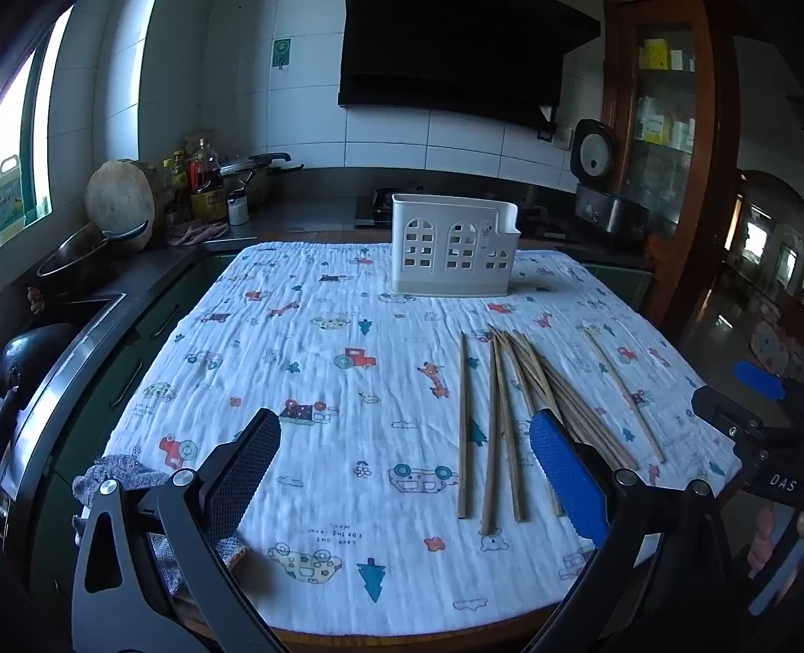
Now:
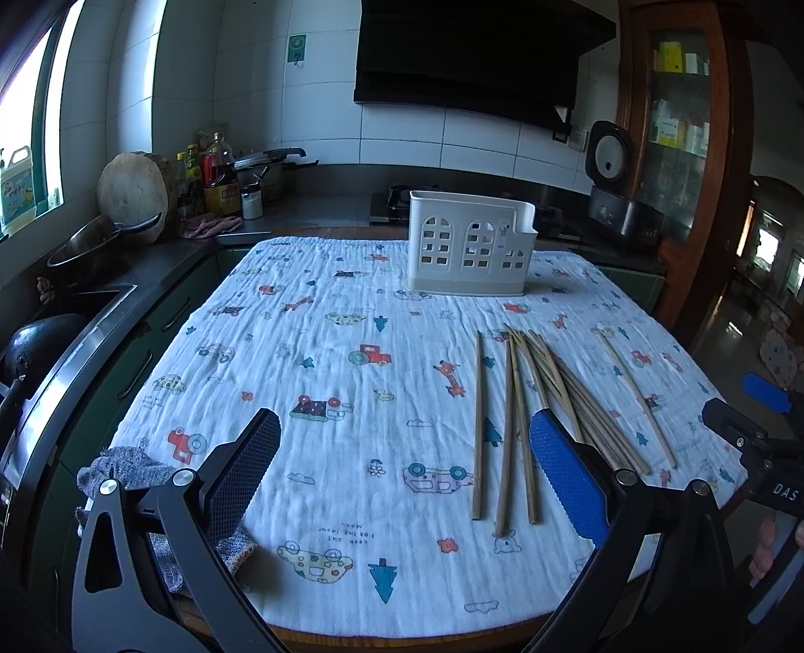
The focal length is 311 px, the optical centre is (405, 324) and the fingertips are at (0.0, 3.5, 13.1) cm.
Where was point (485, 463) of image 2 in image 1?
[470, 463]
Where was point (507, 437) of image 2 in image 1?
[492, 437]
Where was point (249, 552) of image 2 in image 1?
[241, 554]
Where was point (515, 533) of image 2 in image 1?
[501, 531]
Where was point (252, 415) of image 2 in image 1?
[245, 418]
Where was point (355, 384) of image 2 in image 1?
[340, 387]
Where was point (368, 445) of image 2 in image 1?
[354, 447]
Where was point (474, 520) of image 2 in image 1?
[460, 518]
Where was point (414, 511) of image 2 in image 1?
[401, 511]
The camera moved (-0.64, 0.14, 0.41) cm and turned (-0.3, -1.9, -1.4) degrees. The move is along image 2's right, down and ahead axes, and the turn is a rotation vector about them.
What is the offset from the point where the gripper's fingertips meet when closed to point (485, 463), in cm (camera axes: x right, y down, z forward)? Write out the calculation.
Same point in image 1: (470, 463)
Lens distortion: small
With the camera's turn undone = (470, 463) rotated by (0.3, 1.9, 1.4) degrees = (477, 464)
Shift in x = 477 - 485 = -8 px, too small to triangulate
Estimated depth ≈ 23.0 cm
Right of the camera ≈ 6.6 cm
Down from the camera ≈ 11.4 cm
Offset = (right, down, depth) - fingertips = (6.6, 11.4, 23.0) - (0.0, 3.5, 13.1) = (6.6, 7.9, 9.9) cm
If I closed now, would that point be between the fingertips? no
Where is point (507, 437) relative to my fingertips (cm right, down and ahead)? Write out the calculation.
Same point in image 1: (492, 437)
Lens distortion: small
With the camera's turn undone = (492, 437) rotated by (0.3, 1.9, 1.4) degrees = (500, 438)
Shift in x = 500 - 507 = -7 px, too small to triangulate
Estimated depth ≈ 24.8 cm
Right of the camera ≈ 8.9 cm
Down from the camera ≈ 9.9 cm
Offset = (right, down, depth) - fingertips = (8.9, 9.9, 24.8) - (0.0, 3.5, 13.1) = (8.9, 6.4, 11.7) cm
If I closed now, would that point be between the fingertips? no
